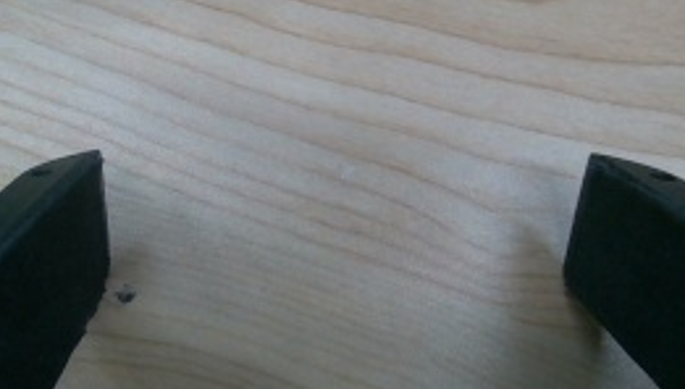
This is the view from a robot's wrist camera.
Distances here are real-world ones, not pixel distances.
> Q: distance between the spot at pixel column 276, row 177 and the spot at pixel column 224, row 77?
It comes to 2.6 centimetres.
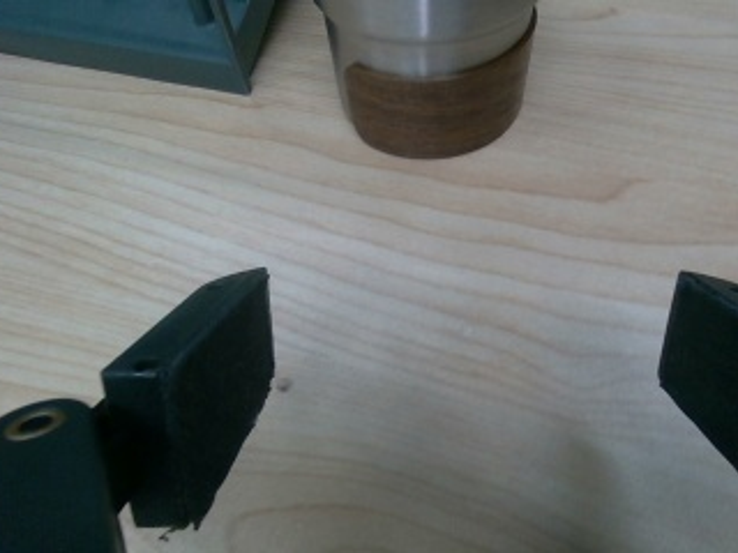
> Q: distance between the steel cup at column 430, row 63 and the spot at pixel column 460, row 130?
It comes to 2.6 centimetres.
